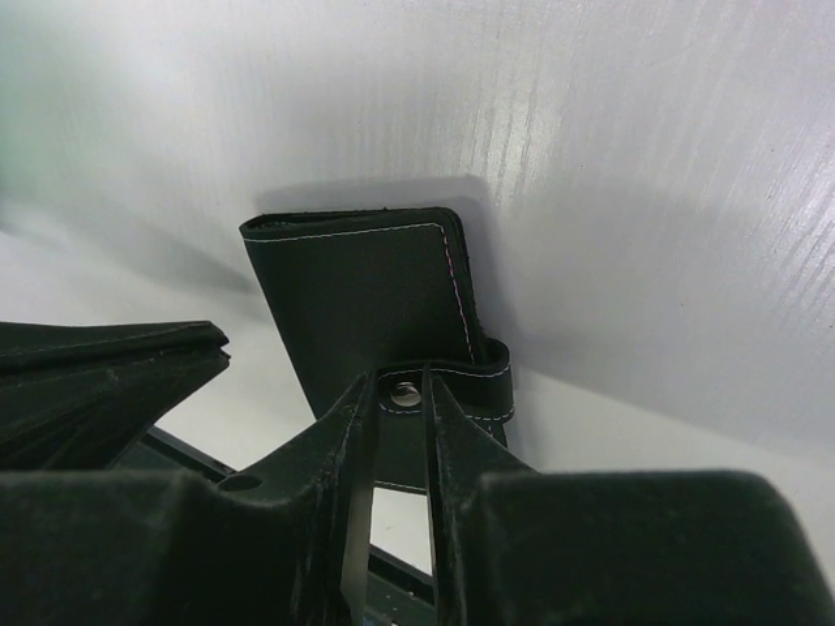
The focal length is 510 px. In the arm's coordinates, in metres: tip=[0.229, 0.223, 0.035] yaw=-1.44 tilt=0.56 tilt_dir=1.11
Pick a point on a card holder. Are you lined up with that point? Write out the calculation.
Card holder: at (367, 287)
Going straight down, the gripper lands at: (406, 376)
Gap right in the image ≈ -0.014 m
Gap up in the image ≈ 0.025 m
Image right, in the arm's axes = (cos(yaw), sin(yaw)) = (cos(-1.44), sin(-1.44)) = (0.130, -0.991)
Image up, in the arm's axes = (-sin(yaw), cos(yaw)) = (0.991, 0.130)
Move = gap right * image right + gap up * image up = -0.014 * (0.130, -0.991) + 0.025 * (0.991, 0.130) = (0.023, 0.017) m
Goal = tip + move = (0.229, 0.223) + (0.023, 0.017) = (0.252, 0.240) m
Length of the move = sqrt(0.023^2 + 0.017^2) = 0.029 m
Lined up (within 0.02 m)? 0.029 >= 0.02, so no
